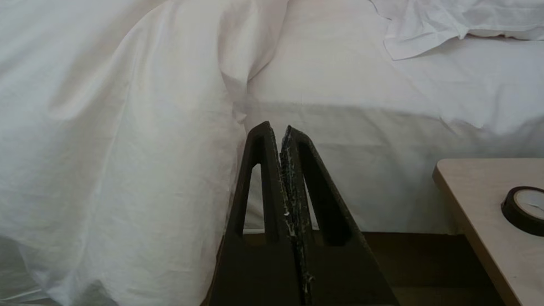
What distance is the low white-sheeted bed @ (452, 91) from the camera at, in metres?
Approximately 0.507 metres.
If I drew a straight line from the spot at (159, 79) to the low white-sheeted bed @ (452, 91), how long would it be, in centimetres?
About 39.6 centimetres.
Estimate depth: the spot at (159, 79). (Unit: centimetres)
The spot at (159, 79) sits about 41.6 centimetres away.
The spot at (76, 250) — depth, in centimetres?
The camera is 40.4 centimetres from the spot at (76, 250).
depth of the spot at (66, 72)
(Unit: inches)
Roughly 15.5 inches from the viewpoint.
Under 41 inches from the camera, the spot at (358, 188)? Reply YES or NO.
YES
